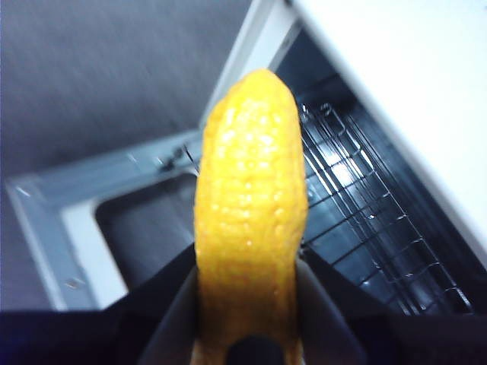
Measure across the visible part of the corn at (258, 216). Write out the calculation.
Real span ≈ 3.4 cm
Edges: (194, 215), (306, 218)
Span in pixels = √((306 - 194)² + (218 - 215)²) = 112 px
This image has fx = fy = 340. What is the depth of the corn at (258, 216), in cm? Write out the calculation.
Distance from the camera = focal length · real span / span in pixels = 340 · 3.4 / 112 = 10.3 cm
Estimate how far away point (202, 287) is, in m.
0.101
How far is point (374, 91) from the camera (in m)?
0.173
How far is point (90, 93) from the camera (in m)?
0.333
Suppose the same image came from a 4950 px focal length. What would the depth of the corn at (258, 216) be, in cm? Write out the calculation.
Distance from the camera = focal length · real span / span in pixels = 4950 · 3.4 / 112 = 150.3 cm
